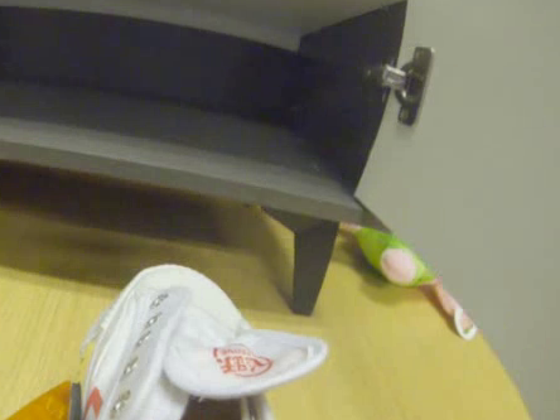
Query: Using depth, how far is the spot at pixel x=15, y=384 from the spot at pixel x=197, y=44 (cm)?
Result: Best guess: 45.4 cm.
Query: Need to know the nearer one: the spot at pixel x=15, y=384 or the spot at pixel x=197, y=44.
Result: That would be the spot at pixel x=15, y=384.
Query: The spot at pixel x=124, y=154 vs the spot at pixel x=18, y=20: is the first one nearer the camera? True or false?
Result: true
Query: If I'm looking through this camera, how far away is the spot at pixel x=131, y=88 (cm)?
Result: It's about 46.2 cm away.
Query: How far away does the spot at pixel x=193, y=4 sit from the point where this was shot (cm)?
Result: The spot at pixel x=193, y=4 sits about 41.5 cm away.
Query: Along the viewing direction, how far away is the spot at pixel x=187, y=75 (cm)?
Result: Its depth is about 47.4 cm.
Query: Measure the straight-line distance from the spot at pixel x=187, y=75 to the spot at pixel x=131, y=88. I need it in cm.
Result: Approximately 7.4 cm.
